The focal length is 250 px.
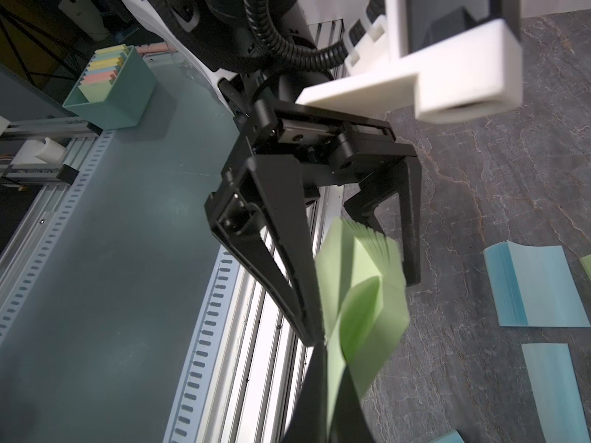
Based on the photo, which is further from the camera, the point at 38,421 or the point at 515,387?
the point at 38,421

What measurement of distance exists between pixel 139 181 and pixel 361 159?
1.606ft

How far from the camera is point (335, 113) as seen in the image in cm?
12.1

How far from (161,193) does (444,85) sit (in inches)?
19.10

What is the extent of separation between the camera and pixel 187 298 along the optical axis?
0.376 meters

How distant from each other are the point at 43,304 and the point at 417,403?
57.0 centimetres

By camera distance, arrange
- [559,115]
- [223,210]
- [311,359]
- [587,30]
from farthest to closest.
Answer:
[587,30] → [559,115] → [223,210] → [311,359]

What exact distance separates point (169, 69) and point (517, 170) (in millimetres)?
716

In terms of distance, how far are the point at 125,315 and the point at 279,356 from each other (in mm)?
246

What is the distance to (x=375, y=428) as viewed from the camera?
0.822ft

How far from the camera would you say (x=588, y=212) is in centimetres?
24.5

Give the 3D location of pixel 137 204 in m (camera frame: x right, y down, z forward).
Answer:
(-0.276, -0.029, 0.478)

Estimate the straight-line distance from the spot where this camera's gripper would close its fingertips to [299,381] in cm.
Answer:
23.0

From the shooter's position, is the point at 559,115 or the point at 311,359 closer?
the point at 311,359

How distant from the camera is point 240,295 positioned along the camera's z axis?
0.349 meters

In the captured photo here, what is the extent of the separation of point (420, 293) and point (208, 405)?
0.278 m

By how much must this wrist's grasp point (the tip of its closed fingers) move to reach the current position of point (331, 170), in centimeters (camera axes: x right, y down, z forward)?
(1.0, -7.7, 4.9)

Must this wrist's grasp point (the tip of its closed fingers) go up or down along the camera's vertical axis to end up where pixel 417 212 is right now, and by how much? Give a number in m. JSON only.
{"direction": "up", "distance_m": 0.053}

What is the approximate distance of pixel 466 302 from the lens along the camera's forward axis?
0.259 meters

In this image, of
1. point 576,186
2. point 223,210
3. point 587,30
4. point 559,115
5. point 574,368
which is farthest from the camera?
point 587,30

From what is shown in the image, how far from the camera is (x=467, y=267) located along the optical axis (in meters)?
0.270

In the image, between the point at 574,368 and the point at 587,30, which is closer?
the point at 574,368

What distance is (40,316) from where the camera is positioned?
45.1cm

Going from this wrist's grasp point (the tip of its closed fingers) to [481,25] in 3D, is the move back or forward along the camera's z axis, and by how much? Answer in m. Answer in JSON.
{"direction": "back", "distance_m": 0.032}

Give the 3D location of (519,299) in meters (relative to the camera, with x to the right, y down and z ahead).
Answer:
(0.220, 0.072, 0.222)

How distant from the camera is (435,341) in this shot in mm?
257

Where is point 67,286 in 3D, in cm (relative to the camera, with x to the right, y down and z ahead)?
(-36.6, 9.7, 45.6)
